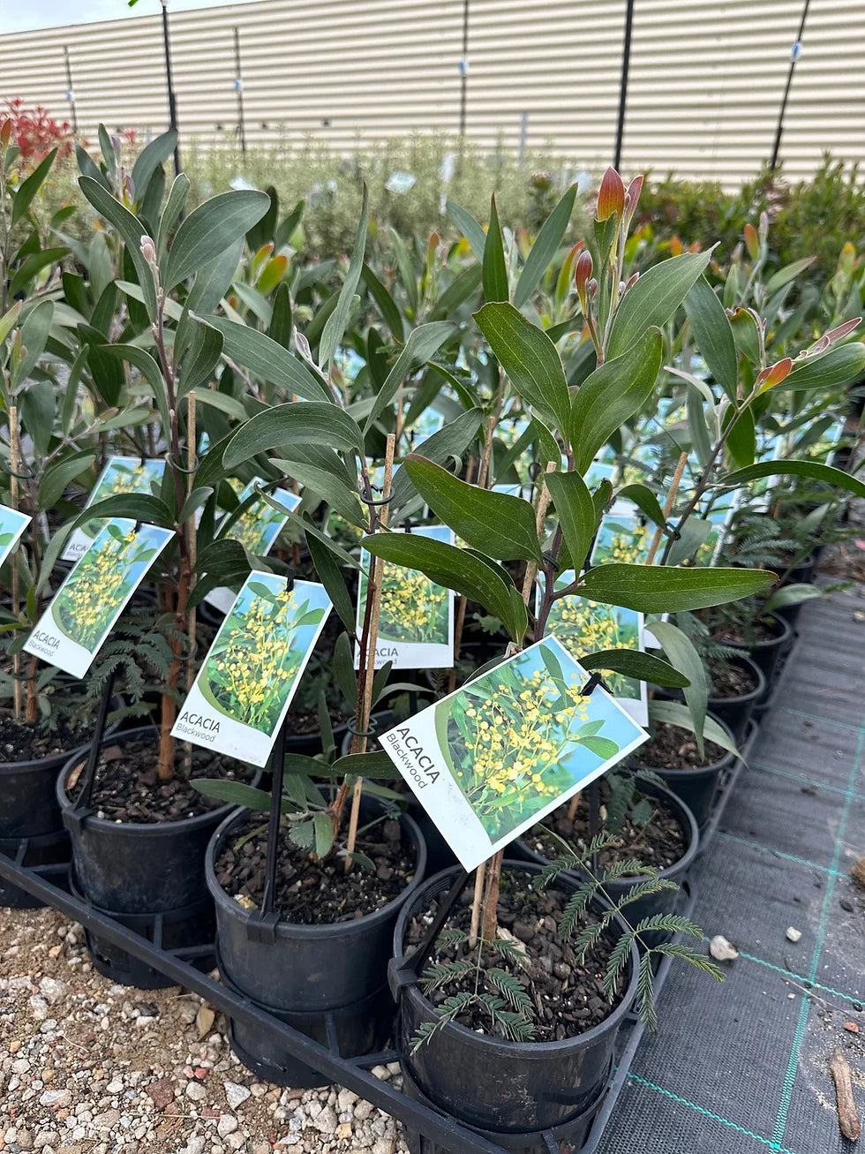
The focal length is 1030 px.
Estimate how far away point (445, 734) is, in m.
0.579
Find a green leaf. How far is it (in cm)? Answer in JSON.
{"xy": [673, 585], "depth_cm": 53.7}
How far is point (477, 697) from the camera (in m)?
0.584
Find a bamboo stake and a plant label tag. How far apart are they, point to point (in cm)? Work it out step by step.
Bamboo stake: at (369, 654), depth ≈ 68.0 cm
Plant label tag: at (508, 748), depth ≈ 57.4 cm
Offset in the image plane ≈ 9.5 cm
Depth offset = 68.0 - 57.4 = 10.6 cm
Straight-line distance = sqrt(offset in the image plane^2 + depth offset^2) = sqrt(9.5^2 + 10.6^2) = 14.2 cm
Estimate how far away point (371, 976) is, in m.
0.720
